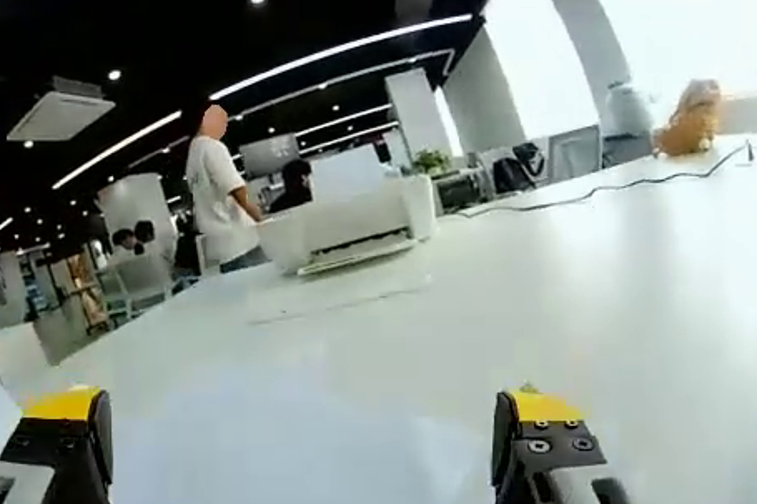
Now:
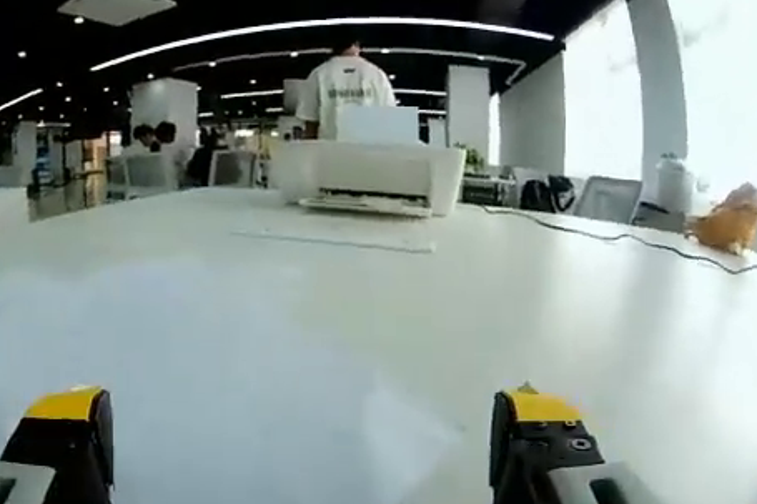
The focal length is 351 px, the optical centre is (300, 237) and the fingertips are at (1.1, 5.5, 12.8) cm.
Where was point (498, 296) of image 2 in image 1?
[499, 303]
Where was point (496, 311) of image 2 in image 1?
[500, 317]
